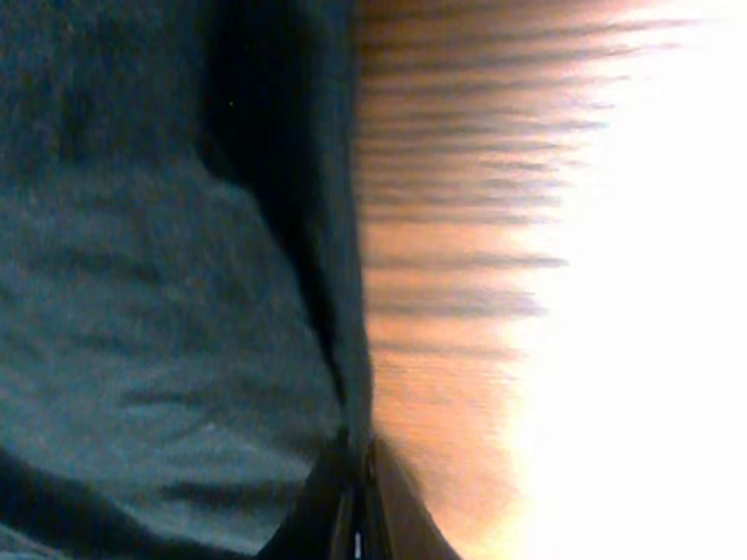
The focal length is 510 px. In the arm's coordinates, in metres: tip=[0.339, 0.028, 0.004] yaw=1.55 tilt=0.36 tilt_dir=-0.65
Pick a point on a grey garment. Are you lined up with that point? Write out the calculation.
Grey garment: at (83, 297)
Spot straight below the gripper: (368, 412)
Error right in the image ≈ -0.056 m
Error up in the image ≈ 0.021 m
Image right, in the arm's axes = (cos(yaw), sin(yaw)) = (cos(1.55), sin(1.55)) = (0.021, 1.000)
Image up, in the arm's axes = (-sin(yaw), cos(yaw)) = (-1.000, 0.021)
Move = error right × image right + error up × image up = -0.056 × (0.021, 1.000) + 0.021 × (-1.000, 0.021) = (-0.022, -0.056) m
Goal = tip + move = (0.339, 0.028) + (-0.022, -0.056) = (0.317, -0.028) m
Length of the move = √((-0.022)² + (-0.056)²) = 0.060 m
Lined up (within 0.02 m)? 0.060 ≥ 0.02, so no
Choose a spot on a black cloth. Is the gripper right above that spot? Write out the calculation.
Black cloth: at (117, 374)
Spot straight below the gripper: (368, 412)
Error right in the image ≈ -0.056 m
Error up in the image ≈ -0.001 m
Image right, in the arm's axes = (cos(yaw), sin(yaw)) = (cos(1.55), sin(1.55)) = (0.021, 1.000)
Image up, in the arm's axes = (-sin(yaw), cos(yaw)) = (-1.000, 0.021)
Move = error right × image right + error up × image up = -0.056 × (0.021, 1.000) + (-0.001) × (-1.000, 0.021) = (0.000, -0.056) m
Goal = tip + move = (0.339, 0.028) + (0.000, -0.056) = (0.339, -0.028) m
Length of the move = √(0.000² + (-0.056)²) = 0.056 m
Lined up (within 0.02 m)? 0.056 ≥ 0.02, so no
